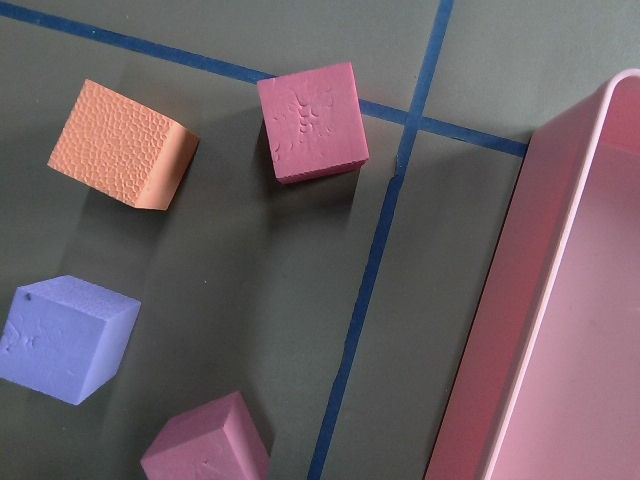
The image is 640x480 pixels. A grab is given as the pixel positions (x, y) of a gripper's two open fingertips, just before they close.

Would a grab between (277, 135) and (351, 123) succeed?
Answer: No

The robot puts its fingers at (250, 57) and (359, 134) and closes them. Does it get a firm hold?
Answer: No

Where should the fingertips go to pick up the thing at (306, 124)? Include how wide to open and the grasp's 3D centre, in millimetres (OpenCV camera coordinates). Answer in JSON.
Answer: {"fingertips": [[256, 142], [372, 117]], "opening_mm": 81, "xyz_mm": [-5, -74, 315]}

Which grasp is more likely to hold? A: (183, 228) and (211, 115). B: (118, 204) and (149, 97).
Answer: B

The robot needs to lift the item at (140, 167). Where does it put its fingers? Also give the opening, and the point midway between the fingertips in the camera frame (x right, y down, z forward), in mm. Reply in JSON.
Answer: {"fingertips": [[106, 199], [160, 102]], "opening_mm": 75, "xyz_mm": [-127, -59, 313]}

